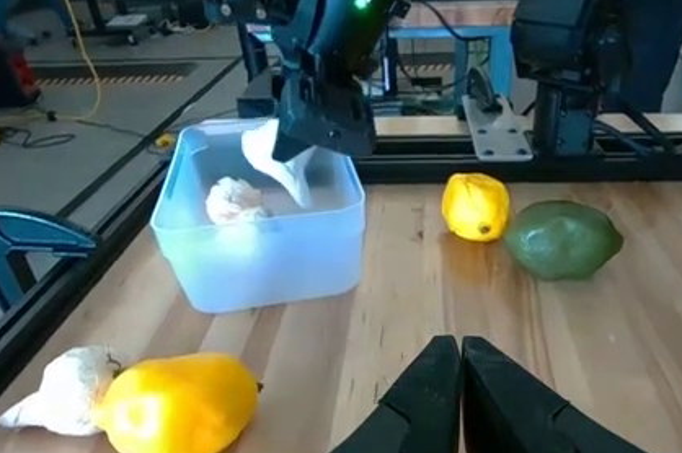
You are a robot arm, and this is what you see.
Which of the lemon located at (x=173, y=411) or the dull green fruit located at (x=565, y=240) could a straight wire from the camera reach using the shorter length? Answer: The lemon
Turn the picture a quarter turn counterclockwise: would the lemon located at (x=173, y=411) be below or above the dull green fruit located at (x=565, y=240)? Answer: Below
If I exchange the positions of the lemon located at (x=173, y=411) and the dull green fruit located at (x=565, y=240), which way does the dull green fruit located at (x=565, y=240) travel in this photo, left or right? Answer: Left
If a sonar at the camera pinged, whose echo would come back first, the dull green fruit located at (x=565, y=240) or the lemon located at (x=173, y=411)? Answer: The lemon
